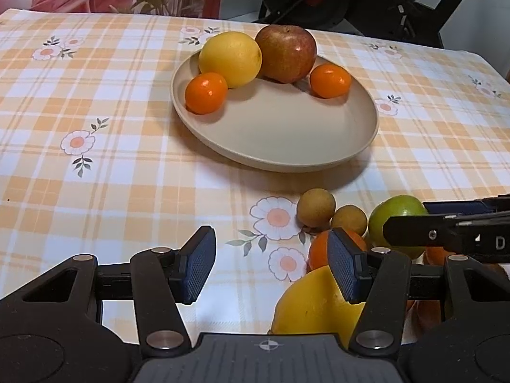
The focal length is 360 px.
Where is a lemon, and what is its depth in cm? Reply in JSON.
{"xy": [230, 54], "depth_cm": 32.2}
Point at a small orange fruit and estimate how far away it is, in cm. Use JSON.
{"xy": [206, 90], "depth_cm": 30.4}
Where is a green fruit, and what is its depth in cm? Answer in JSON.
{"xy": [400, 205], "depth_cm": 22.5}
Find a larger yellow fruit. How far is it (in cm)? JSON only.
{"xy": [312, 306], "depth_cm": 14.6}
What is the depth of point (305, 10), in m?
1.420
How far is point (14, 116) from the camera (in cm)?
27.7
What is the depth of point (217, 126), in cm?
31.3
